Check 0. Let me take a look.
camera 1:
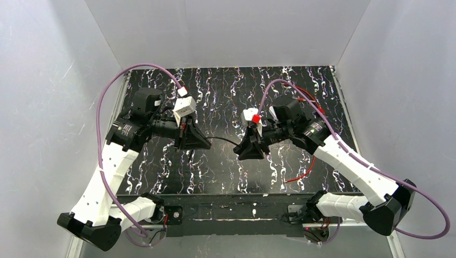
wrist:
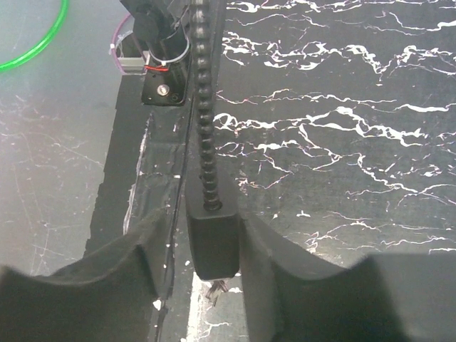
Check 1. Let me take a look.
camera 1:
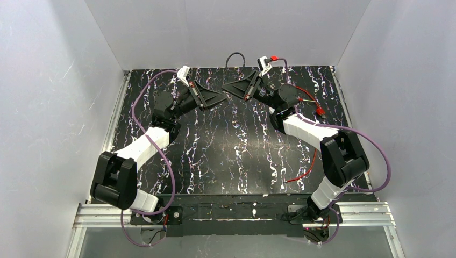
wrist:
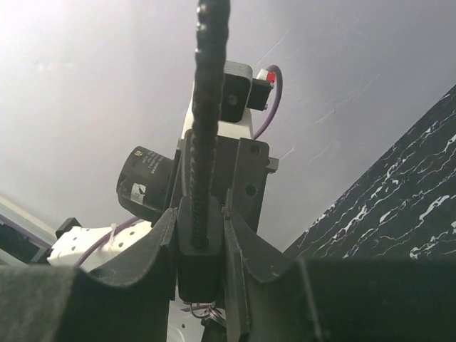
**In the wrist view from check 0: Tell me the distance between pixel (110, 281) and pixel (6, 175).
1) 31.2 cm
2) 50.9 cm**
2

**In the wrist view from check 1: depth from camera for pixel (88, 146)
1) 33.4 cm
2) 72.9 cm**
2

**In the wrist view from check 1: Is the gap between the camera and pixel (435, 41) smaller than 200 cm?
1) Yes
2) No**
1

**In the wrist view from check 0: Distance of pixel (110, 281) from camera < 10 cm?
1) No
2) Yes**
2

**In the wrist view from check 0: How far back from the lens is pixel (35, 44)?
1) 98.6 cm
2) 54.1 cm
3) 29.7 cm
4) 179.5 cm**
2

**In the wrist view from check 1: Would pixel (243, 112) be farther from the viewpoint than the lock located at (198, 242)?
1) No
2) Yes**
2

